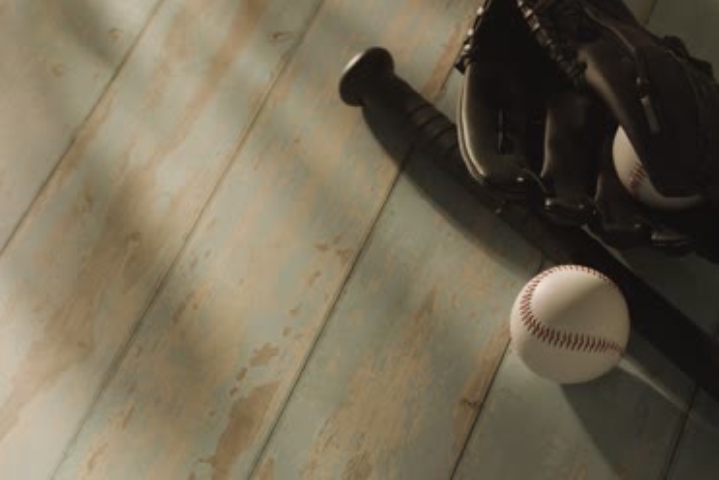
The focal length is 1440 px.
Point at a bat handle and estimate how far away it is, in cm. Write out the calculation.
Pixel: (397, 101)
Edge pixels: (348, 62), (459, 159)
Size in pixels = sqrt((459 - 348)**2 + (159 - 62)**2) = 147 px
True size ~ 10.4 cm
Distance = focal length * true size / size in pixels = 1440 * 10.4 / 147 = 101.9 cm
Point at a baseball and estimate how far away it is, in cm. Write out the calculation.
Pixel: (571, 324)
Edge pixels: (513, 337), (627, 312)
Size in pixels = sqrt((627 - 513)**2 + (337 - 312)**2) = 117 px
True size ~ 7.2 cm
Distance = focal length * true size / size in pixels = 1440 * 7.2 / 117 = 88.6 cm
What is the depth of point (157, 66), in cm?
109.8
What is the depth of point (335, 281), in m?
1.002
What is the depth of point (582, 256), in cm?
94.3
